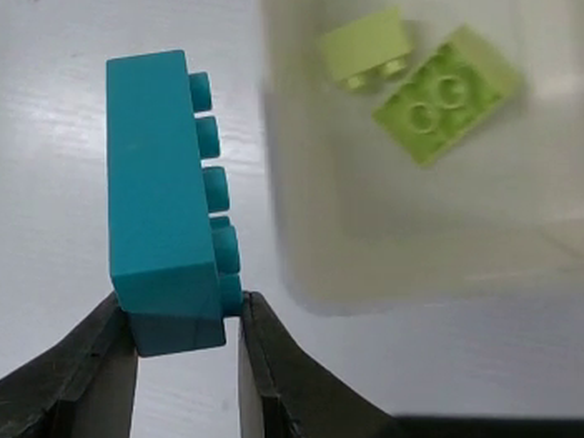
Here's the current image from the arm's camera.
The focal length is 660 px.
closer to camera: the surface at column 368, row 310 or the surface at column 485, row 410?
surface at column 368, row 310

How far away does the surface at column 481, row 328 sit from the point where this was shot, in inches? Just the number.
11.6

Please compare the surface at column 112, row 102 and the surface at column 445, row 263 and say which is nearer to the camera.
surface at column 112, row 102

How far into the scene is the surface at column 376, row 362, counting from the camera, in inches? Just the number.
11.8

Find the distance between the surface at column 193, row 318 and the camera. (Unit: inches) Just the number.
5.0

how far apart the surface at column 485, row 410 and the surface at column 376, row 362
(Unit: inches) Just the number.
2.0

